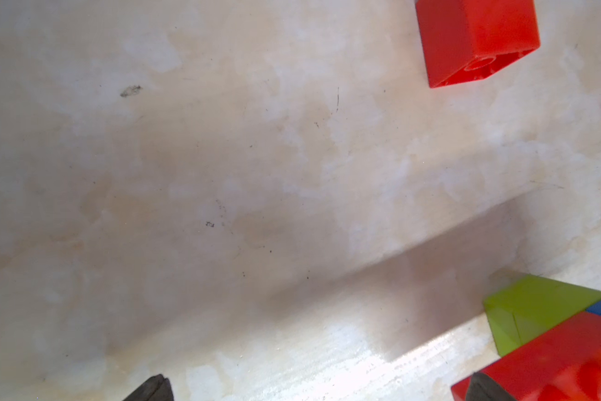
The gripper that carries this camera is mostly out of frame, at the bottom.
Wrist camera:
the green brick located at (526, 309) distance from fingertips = 0.108 metres
